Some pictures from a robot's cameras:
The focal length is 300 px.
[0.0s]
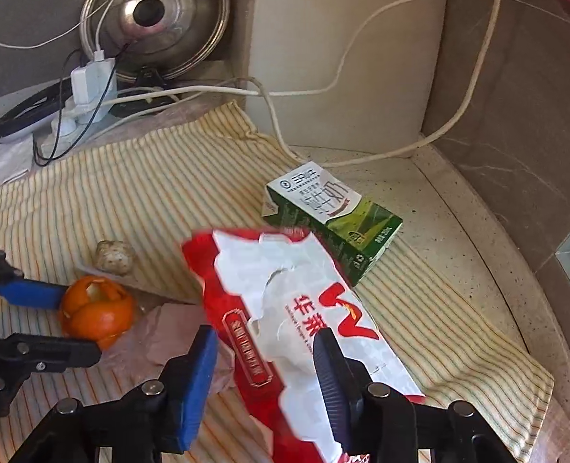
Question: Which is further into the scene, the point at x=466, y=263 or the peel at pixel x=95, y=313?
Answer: the point at x=466, y=263

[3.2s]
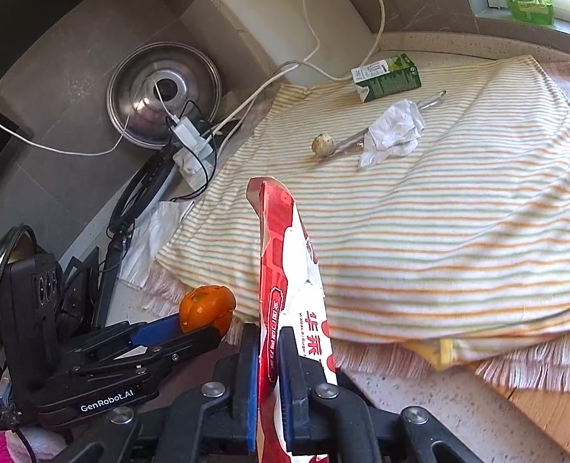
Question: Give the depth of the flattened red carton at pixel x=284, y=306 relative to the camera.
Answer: 12.3 cm

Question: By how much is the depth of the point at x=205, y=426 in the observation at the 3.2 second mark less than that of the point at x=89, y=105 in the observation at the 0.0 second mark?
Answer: 24.8 cm

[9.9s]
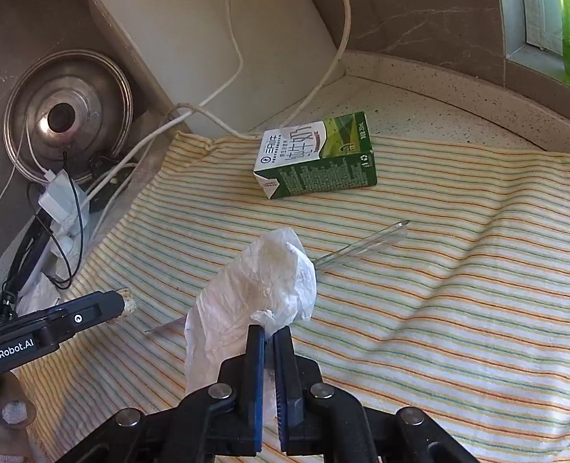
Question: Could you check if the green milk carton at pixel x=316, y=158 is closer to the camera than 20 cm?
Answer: no

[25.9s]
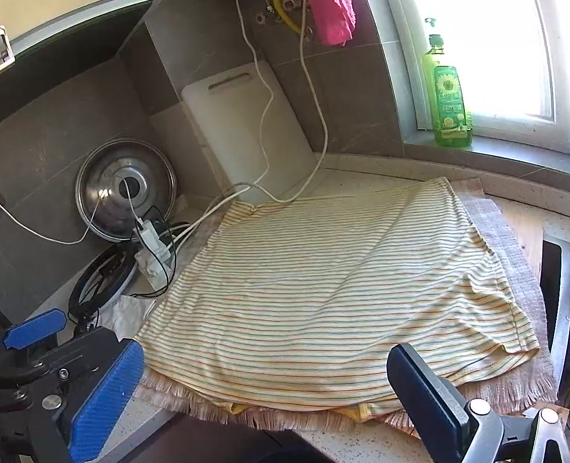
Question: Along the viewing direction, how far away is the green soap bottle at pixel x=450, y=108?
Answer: 49.6 cm

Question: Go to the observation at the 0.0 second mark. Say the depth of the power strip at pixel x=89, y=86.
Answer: 29.9 cm

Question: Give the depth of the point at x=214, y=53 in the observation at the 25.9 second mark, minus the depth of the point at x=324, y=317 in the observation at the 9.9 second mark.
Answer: 43.1 cm

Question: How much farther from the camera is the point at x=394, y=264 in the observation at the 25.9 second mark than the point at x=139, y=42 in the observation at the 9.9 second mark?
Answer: 12.1 cm

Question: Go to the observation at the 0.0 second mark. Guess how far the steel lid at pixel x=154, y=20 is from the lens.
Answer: 40.6 cm

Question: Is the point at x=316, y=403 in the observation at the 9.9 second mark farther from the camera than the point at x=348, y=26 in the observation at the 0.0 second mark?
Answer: no

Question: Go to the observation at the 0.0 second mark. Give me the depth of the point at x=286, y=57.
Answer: 32.4 cm

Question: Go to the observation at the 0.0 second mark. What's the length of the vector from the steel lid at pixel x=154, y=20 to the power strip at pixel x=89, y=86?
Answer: 22.7 cm

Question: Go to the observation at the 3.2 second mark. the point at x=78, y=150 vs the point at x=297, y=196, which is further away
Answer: the point at x=78, y=150

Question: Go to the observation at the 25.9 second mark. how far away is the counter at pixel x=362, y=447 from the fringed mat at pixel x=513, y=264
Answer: 32.4 cm

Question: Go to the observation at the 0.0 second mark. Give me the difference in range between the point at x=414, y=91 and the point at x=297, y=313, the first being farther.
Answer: 23.0 cm

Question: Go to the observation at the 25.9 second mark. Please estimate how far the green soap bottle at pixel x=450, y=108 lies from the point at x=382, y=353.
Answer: 49.4 cm

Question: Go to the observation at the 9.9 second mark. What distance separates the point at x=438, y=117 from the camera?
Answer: 30.7 cm

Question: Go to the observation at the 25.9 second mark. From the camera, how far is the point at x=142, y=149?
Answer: 76.2 cm

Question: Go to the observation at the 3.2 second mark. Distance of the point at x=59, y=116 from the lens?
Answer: 55.0 cm

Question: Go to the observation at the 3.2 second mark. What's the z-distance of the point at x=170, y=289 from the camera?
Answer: 37.0 cm

